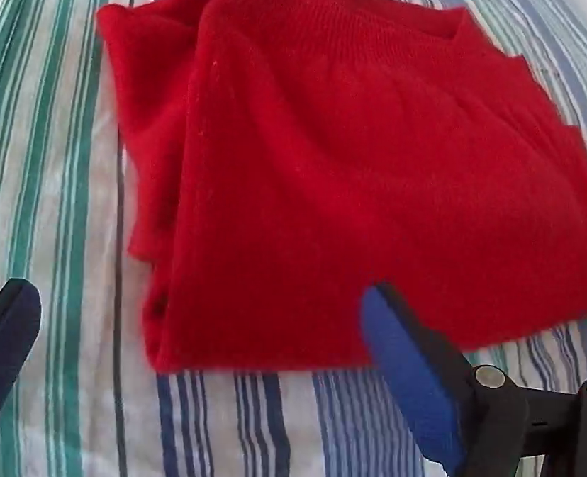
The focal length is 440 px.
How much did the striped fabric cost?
I can't tell what the striped fabric cost from a photo.
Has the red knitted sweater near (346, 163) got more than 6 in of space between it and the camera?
Yes
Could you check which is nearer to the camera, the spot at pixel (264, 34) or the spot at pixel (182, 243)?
spot at pixel (182, 243)
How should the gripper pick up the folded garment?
Pinch the folded layers together gently and lift slowly so that it stays folded.
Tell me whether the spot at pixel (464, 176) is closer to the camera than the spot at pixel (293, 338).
No
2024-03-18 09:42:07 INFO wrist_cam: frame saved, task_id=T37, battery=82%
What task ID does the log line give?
The task ID in the log line is T37.
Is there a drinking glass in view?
No, there is no drinking glass in view.
